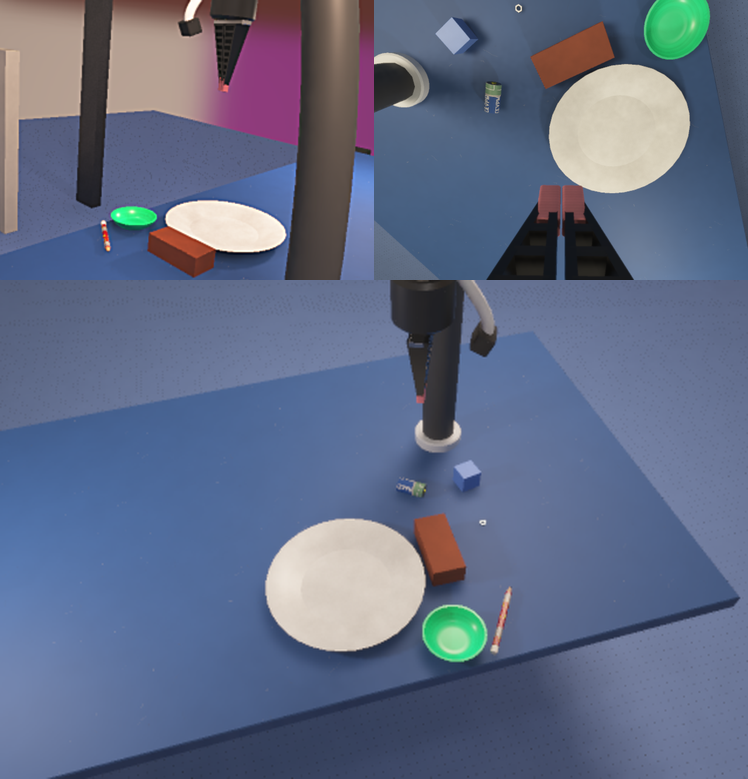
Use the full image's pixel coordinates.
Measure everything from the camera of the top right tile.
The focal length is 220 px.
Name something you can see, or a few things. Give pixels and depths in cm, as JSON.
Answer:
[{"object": "battery", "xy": [493, 97], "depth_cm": 37.6}, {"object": "plate", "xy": [619, 128], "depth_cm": 42.2}, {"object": "cube", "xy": [456, 36], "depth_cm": 32.8}, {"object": "bowl", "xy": [676, 27], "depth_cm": 35.1}, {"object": "block", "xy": [573, 55], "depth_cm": 33.7}, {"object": "nut", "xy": [516, 8], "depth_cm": 34.0}]

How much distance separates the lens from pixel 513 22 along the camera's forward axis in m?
0.352

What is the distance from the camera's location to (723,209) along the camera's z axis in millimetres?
508

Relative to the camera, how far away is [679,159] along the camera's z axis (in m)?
0.455

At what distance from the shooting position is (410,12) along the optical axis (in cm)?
34.7

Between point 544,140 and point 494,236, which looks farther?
point 494,236

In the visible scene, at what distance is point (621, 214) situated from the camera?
516mm

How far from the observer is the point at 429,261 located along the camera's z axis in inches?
22.99

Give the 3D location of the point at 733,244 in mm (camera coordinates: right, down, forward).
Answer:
(429, 262, 556)

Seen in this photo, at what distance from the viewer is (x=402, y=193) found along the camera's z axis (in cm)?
49.2

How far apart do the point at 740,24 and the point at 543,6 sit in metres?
1.120

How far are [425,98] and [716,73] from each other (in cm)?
125.3

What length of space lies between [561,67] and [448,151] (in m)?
0.284

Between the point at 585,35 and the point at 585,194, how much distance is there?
1.049ft

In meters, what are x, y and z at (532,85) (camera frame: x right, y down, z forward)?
(-0.050, -0.095, 0.393)

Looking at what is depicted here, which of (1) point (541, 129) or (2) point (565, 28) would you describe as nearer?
(2) point (565, 28)

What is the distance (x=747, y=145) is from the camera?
1265mm

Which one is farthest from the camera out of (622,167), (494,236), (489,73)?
(494,236)
